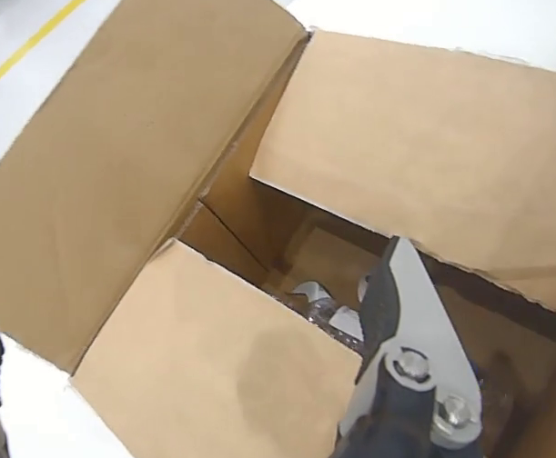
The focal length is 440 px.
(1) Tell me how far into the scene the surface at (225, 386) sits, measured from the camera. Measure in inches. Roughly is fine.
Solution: Estimated at 9 inches.
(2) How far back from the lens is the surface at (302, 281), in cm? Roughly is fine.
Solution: Around 42 centimetres.
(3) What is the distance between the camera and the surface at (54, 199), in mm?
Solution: Depth: 261 millimetres.
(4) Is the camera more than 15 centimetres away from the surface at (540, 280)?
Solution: Yes.
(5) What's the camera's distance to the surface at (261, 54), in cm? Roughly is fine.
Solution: 30 centimetres.
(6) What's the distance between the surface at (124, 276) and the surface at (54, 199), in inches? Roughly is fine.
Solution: It comes to 3 inches.
